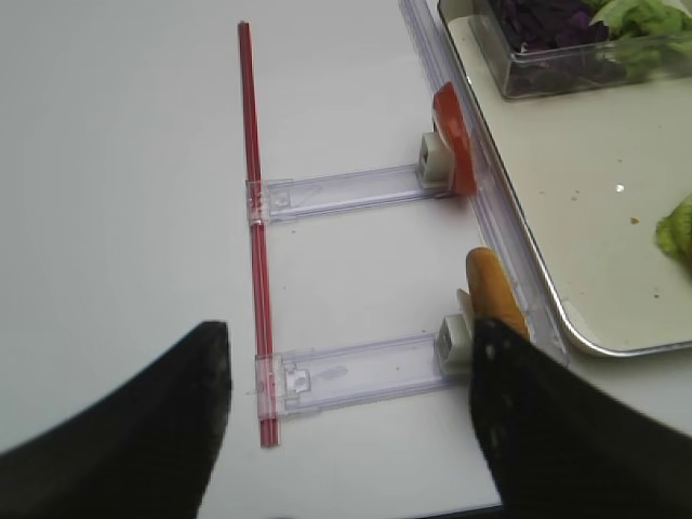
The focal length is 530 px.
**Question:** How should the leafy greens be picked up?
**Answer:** Grip them gently so the leaves don't get crushed or torn.

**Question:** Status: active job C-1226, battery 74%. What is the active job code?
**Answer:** C-1226

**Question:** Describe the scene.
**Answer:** A pale work surface holds a long red strip joined by two clear crosspieces to small light blocks, with a red piece and an orange piece beside them. On the right is a tray with some green leaves, and a clear container of purple and green leafy food. Dark, blurry shapes intrude at the lower edge.

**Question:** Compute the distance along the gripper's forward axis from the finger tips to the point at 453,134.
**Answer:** About 10.0 in.

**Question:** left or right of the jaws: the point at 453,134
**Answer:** For the point at 453,134, it's right.

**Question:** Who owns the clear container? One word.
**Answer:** Unknown

